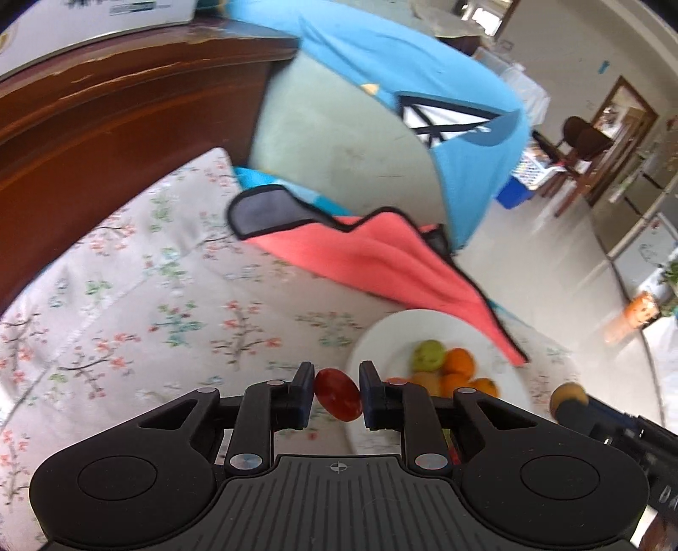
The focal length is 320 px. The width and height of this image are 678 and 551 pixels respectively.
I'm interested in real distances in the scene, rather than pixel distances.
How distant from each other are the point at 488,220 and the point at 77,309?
59.36 inches

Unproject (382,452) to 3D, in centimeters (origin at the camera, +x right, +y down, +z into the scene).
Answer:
(2.9, 11.2, 20.1)

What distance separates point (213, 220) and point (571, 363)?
1.649ft

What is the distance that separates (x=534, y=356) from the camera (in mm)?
348

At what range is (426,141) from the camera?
305 millimetres

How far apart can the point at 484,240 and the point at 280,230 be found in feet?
3.740

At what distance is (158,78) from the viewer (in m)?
0.162

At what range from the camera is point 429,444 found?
0.216 ft

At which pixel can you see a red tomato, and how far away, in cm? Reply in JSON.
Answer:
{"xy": [338, 394], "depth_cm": 13.4}

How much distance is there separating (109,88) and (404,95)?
276mm

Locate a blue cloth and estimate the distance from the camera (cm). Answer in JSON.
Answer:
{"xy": [382, 72], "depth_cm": 27.6}

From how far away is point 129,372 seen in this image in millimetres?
180

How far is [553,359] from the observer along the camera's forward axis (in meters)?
0.358

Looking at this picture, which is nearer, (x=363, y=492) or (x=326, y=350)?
(x=363, y=492)

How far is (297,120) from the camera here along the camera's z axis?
0.351 meters

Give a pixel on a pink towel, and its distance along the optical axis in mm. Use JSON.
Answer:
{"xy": [382, 263], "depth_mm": 305}

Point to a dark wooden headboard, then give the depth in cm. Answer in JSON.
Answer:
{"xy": [119, 106], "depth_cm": 15.8}

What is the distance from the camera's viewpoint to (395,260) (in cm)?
30.8

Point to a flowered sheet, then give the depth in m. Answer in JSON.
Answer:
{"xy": [140, 305], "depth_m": 0.214}

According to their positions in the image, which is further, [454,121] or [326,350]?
[454,121]

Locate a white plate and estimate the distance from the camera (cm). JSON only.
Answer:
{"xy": [373, 339], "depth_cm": 25.9}

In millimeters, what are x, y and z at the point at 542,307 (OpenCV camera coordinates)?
(796, 58, 1063)

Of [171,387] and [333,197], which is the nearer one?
[171,387]
